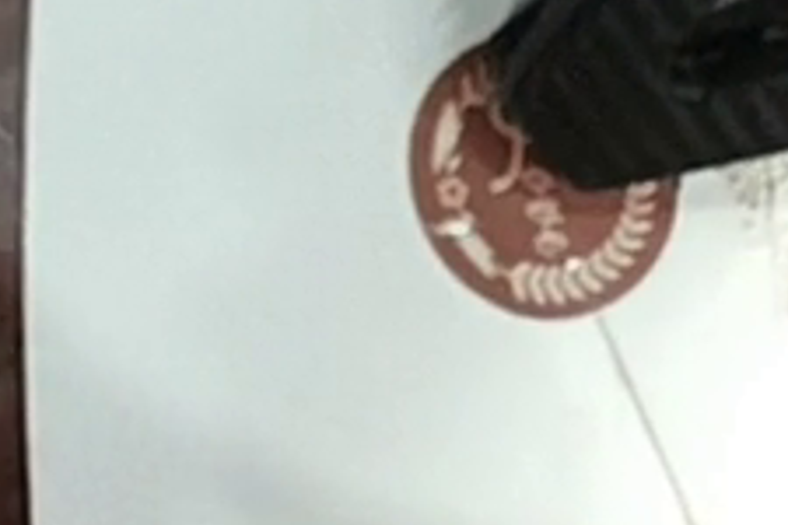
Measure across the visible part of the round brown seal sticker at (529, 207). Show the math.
Real span ≈ 2.9 cm
Opposite edges: (414, 129), (640, 283)
Apparent span = √((640 - 414)² + (283 - 129)²) = 273 px
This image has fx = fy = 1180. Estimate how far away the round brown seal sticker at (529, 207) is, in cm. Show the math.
Distance from the camera = focal length × real span / apparent span = 1180 × 2.9 / 273 = 12.5 cm
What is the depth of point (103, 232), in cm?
10.2
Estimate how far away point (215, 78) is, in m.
0.110
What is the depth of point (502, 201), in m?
0.118
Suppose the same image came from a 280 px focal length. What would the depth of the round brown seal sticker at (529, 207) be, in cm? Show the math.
Distance from the camera = focal length × real span / apparent span = 280 × 2.9 / 273 = 3.0 cm
